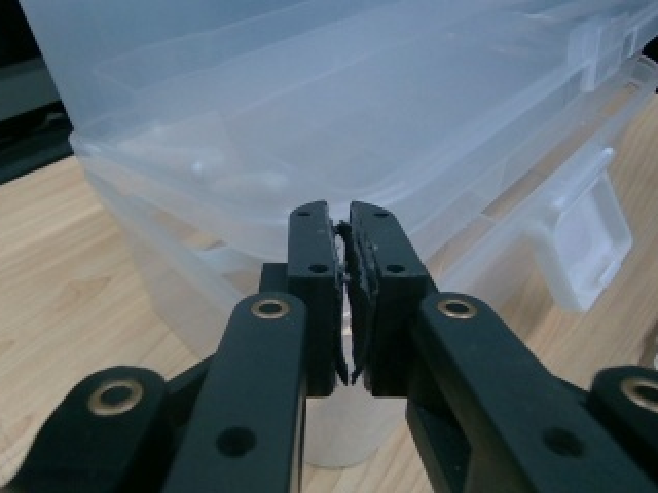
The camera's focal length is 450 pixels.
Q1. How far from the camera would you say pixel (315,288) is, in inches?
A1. 3.3

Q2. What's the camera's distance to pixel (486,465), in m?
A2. 0.055

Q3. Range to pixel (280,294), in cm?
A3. 7.9

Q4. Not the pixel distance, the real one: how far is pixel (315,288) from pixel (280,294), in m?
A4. 0.007

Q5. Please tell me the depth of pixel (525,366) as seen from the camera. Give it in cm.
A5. 6.3

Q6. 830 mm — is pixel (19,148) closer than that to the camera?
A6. nope

